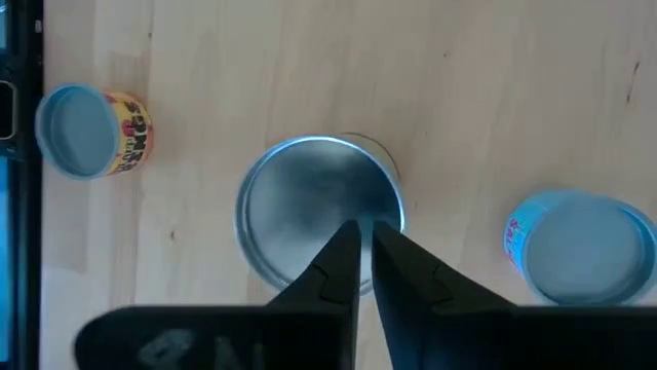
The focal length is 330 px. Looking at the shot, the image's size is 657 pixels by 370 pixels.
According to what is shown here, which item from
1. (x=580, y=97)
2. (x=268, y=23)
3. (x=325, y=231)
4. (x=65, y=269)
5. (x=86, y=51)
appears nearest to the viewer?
(x=325, y=231)

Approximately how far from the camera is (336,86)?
0.709 ft

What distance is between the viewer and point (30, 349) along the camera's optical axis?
0.30m

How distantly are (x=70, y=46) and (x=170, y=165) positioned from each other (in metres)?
0.12

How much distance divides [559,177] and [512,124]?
1.67 inches

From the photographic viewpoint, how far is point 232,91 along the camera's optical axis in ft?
0.76

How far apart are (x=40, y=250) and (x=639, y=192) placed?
444 millimetres

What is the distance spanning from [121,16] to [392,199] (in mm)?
243

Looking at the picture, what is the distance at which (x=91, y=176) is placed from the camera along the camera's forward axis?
0.22 metres

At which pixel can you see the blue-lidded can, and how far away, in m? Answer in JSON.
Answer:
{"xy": [580, 247], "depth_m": 0.178}

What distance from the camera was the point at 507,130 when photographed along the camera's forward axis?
20.0 cm

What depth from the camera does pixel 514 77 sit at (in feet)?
0.64

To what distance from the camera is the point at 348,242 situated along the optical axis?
0.09 m

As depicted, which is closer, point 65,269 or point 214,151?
point 214,151

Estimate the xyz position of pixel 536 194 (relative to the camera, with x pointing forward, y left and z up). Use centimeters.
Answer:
(19.9, -12.7, -0.7)

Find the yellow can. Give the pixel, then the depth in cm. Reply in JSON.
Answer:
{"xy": [91, 130], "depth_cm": 22.2}

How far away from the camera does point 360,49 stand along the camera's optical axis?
0.690 ft

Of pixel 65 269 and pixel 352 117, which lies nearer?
pixel 352 117

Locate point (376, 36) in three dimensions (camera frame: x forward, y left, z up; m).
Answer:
(0.207, -0.031, 0.092)
